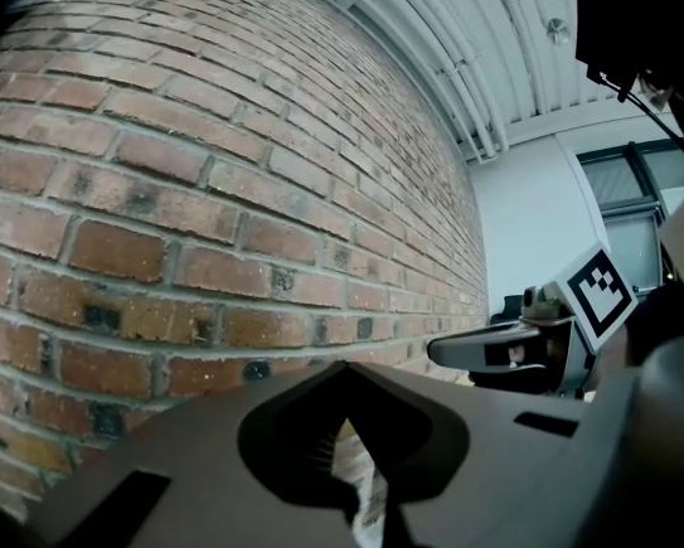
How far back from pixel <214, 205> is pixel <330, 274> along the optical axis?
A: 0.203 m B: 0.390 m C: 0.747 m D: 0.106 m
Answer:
D
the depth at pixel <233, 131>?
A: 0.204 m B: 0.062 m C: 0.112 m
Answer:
A
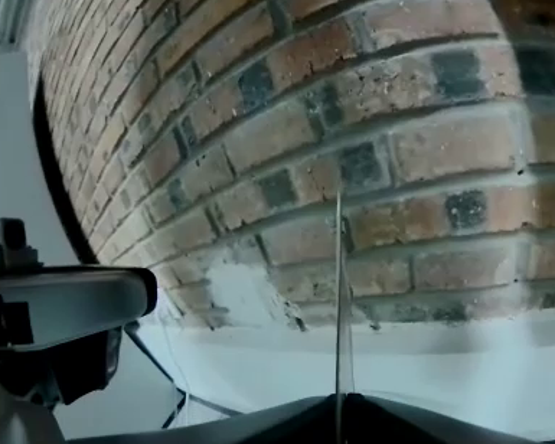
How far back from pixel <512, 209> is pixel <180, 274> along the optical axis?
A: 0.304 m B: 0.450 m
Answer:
A
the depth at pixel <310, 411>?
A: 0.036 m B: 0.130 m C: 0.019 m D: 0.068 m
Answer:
D
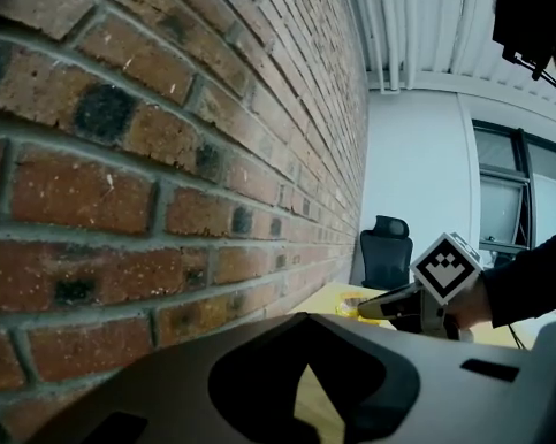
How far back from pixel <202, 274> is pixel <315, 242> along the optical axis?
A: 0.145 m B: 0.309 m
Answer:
B
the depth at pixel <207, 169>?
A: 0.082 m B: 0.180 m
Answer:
B
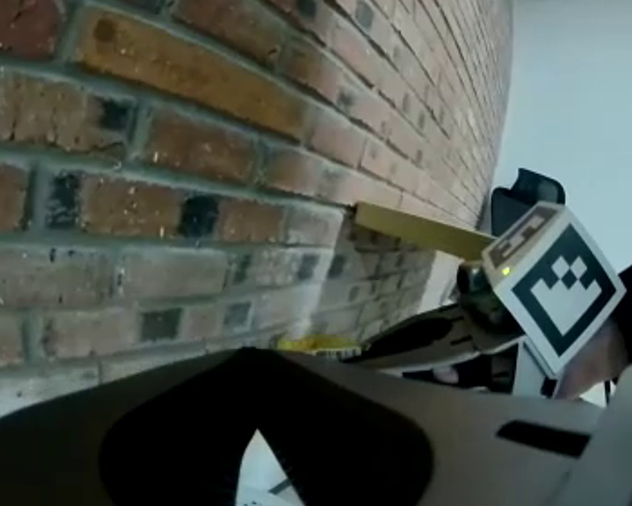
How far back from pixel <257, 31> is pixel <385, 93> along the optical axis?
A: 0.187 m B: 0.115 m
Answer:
A
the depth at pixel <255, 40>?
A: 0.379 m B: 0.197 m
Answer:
B
